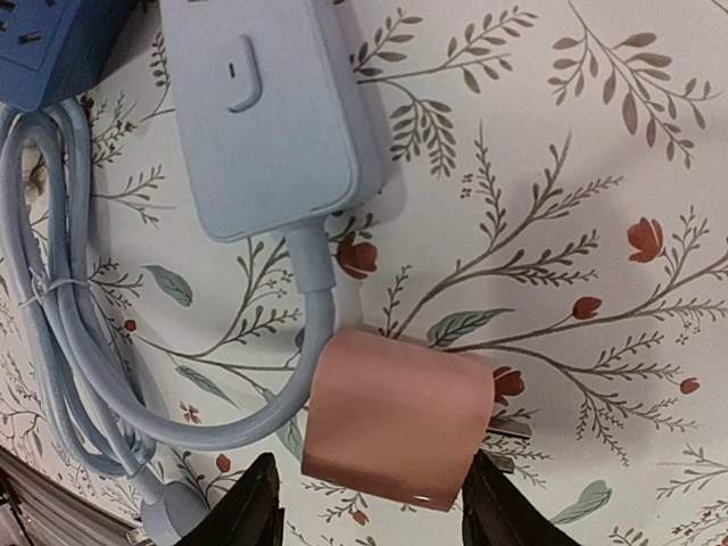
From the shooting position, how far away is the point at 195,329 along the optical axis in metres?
0.132

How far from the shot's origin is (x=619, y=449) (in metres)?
0.096

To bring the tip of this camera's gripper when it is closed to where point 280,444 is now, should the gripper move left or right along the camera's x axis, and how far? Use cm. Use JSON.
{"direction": "left", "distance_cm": 3.3}

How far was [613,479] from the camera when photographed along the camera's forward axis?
9.8 cm

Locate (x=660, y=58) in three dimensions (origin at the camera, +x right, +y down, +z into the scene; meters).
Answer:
(0.081, -0.058, 0.074)

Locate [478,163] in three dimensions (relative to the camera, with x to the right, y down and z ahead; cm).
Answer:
(2.9, -2.8, 9.5)

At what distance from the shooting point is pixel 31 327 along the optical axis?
0.370ft

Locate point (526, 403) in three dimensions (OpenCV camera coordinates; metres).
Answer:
(0.047, 0.039, 0.103)

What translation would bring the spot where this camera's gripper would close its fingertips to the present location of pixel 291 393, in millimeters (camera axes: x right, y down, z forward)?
(-21, -21, 4)

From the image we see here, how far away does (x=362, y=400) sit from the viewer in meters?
0.087

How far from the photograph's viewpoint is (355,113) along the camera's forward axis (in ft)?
0.270

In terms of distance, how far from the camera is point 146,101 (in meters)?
0.121

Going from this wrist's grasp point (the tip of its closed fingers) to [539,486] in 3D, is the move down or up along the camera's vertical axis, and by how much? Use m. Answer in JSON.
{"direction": "down", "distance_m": 0.018}

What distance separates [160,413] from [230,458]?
1.53 inches

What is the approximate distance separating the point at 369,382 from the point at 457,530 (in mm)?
83

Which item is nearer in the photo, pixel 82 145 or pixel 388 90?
pixel 388 90

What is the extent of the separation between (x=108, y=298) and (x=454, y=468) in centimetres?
15.2

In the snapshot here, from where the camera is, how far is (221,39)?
7.9cm

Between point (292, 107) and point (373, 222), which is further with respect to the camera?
point (373, 222)

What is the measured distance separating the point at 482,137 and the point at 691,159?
0.199ft

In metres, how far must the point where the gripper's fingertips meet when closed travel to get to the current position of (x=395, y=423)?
0.019

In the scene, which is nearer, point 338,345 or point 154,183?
point 338,345

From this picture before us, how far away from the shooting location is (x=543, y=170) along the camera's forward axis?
0.297 feet

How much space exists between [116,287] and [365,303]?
11.1 cm

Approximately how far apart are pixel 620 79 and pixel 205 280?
0.142 meters
